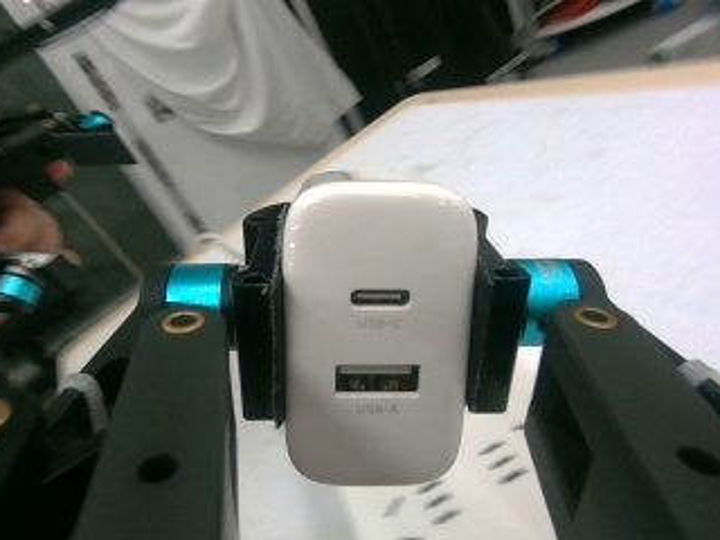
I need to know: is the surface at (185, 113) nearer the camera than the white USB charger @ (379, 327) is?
no
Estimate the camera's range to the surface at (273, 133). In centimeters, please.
214.2 cm
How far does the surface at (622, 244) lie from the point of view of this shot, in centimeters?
26.8 cm
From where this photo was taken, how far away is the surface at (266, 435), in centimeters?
26.9 cm
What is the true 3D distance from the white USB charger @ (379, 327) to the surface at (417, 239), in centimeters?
1.7 cm
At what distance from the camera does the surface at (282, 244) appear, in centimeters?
9.3 cm
